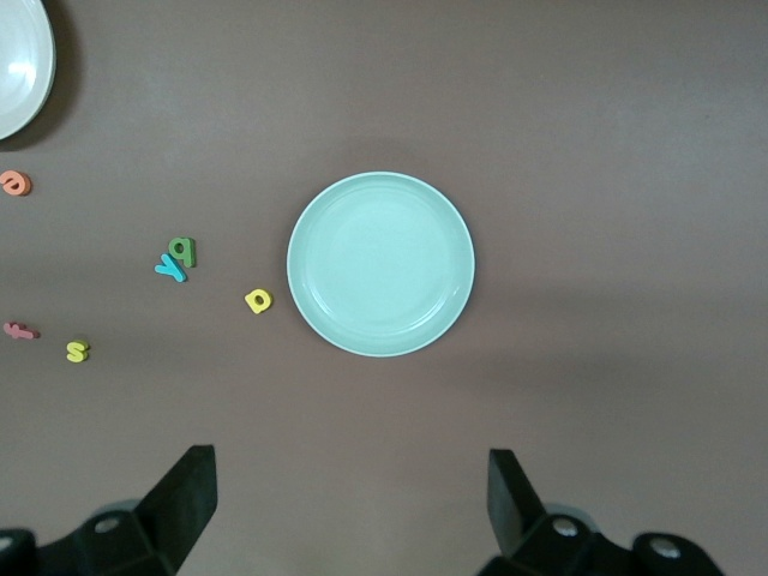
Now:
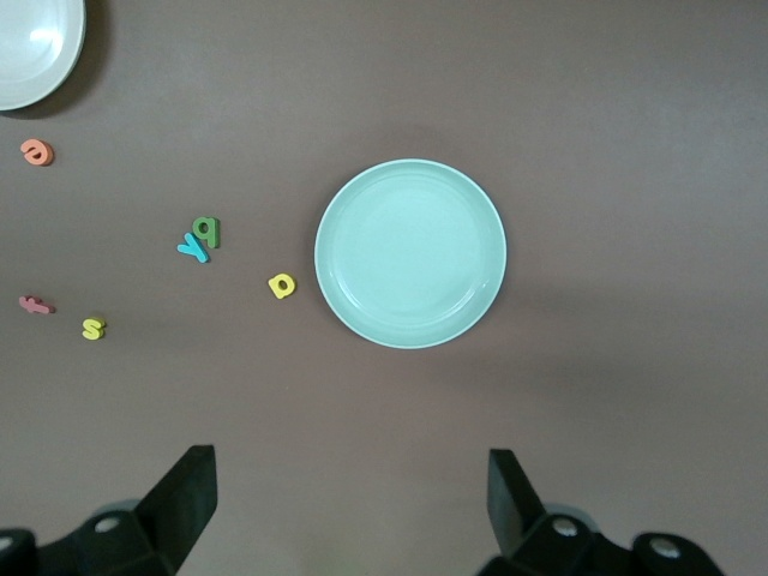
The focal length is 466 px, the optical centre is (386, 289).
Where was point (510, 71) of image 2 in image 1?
[468, 82]
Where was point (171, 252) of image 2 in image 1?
[148, 273]
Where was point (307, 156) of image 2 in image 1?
[276, 174]
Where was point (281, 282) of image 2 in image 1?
[257, 297]
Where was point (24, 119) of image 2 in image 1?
[2, 151]
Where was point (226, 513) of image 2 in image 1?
[217, 528]
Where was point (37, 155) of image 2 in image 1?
[15, 185]
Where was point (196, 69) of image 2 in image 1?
[164, 95]
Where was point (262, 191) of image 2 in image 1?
[234, 210]
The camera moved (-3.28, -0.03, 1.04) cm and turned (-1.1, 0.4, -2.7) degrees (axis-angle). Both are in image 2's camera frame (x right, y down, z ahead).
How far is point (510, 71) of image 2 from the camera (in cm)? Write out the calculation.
Match in image 1: (468, 82)
Lens distortion: small
Corrected for the turn = (468, 82) rotated by (1.1, -0.4, 2.7) degrees = (475, 76)
Disparity in x = 475 - 510 = -35 px
Pixels from centre = 475 - 386 = 89 px
Depth = (focal length * move right - pixels from centre * move ahead) / disparity = (466 * (-3.28) - 89 * 1.04) / (-35) = (-1528.48 - 92.56) / (-35) = -1621.04 / (-35) = 46.3 cm
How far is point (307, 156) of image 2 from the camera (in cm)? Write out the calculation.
Match in image 1: (276, 174)
Lens distortion: small
Corrected for the turn = (276, 174) rotated by (1.1, -0.4, 2.7) degrees = (278, 159)
Disparity in x = 278 - 307 = -29 px
Pixels from centre = 278 - 386 = -108 px
Depth = (focal length * move right - pixels from centre * move ahead) / disparity = (466 * (-3.28) - (-108) * 1.04) / (-29) = (-1528.48 - (-112.32)) / (-29) = -1416.16 / (-29) = 48.8 cm
